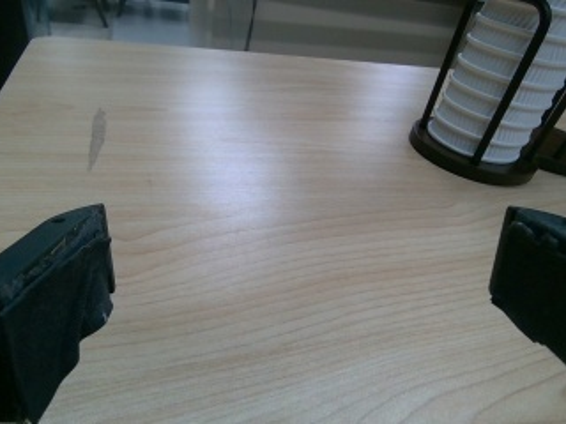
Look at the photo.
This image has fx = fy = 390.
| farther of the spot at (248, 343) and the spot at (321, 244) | spot at (321, 244) |
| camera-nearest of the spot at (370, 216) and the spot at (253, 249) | spot at (253, 249) |
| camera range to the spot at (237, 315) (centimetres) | 16.6 |
